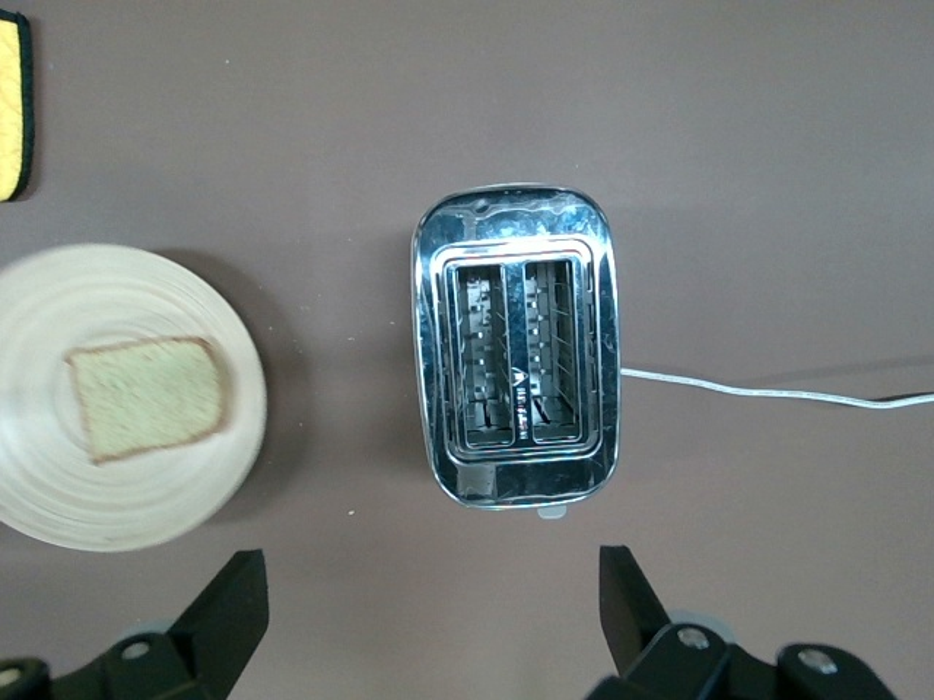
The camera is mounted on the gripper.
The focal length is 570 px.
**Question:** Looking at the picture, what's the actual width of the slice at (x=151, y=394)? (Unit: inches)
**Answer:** 6.0 inches

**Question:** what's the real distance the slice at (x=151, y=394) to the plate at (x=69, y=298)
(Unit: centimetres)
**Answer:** 12.5 centimetres

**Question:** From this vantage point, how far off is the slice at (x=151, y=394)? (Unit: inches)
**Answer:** 23.6 inches

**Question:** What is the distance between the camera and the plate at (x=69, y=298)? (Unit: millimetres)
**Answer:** 574 millimetres

